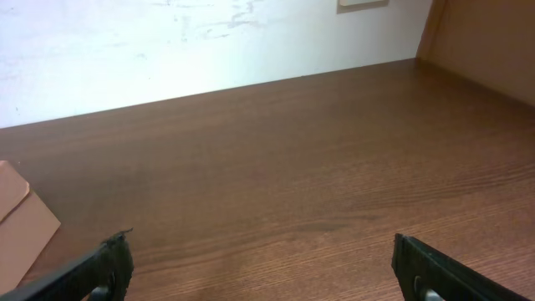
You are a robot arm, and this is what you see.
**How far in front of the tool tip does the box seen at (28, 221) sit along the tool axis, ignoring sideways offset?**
5.9 in

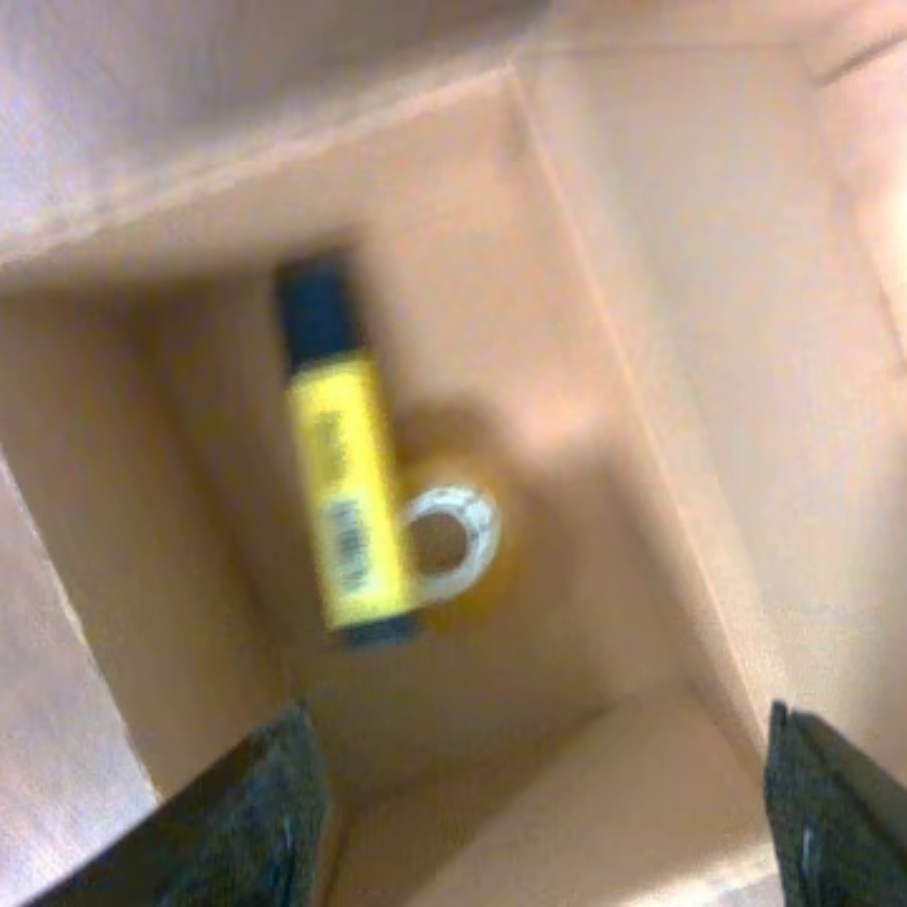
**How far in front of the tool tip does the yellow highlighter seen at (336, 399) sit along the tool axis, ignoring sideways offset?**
6.4 in

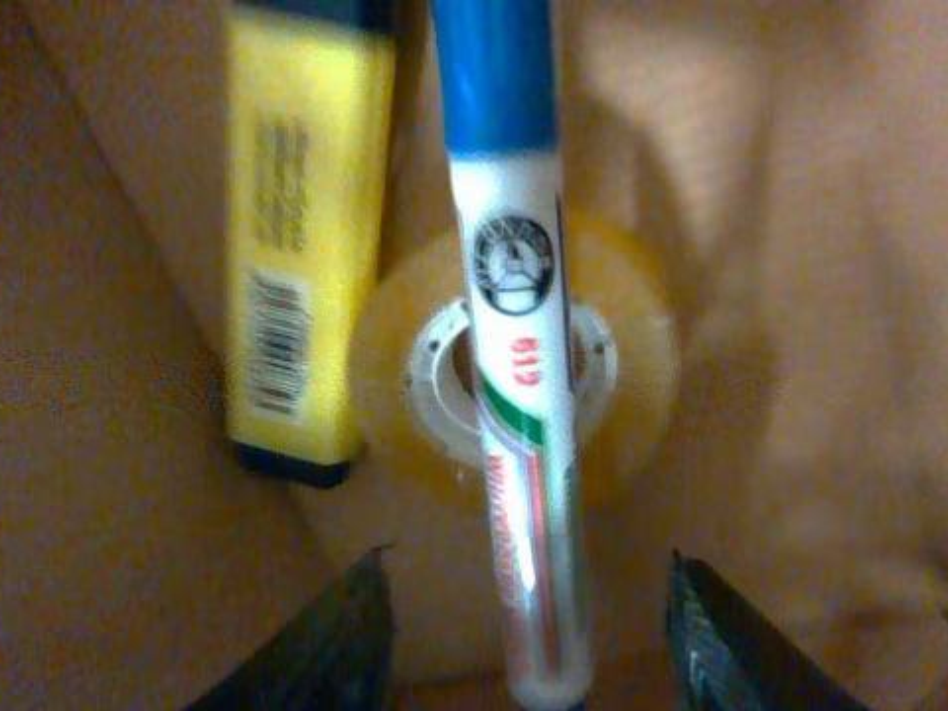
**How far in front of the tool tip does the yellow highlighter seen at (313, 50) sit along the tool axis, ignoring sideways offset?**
1.3 in

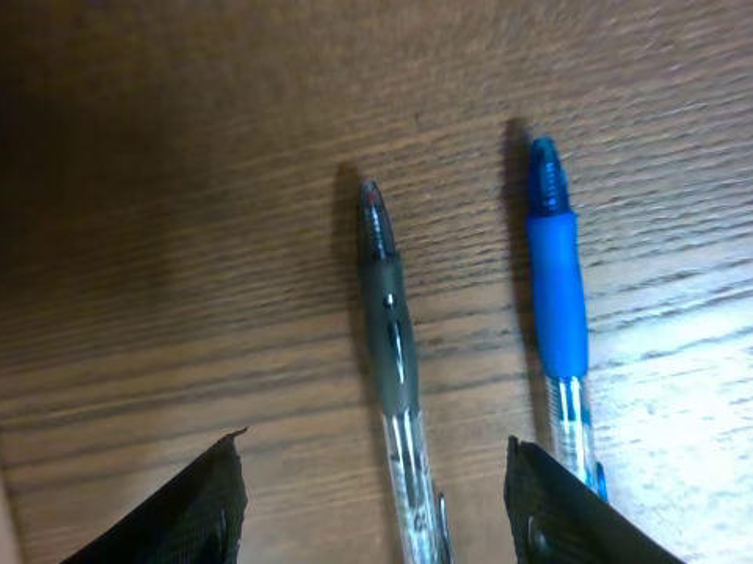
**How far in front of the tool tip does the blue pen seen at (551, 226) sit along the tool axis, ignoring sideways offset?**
1.5 in

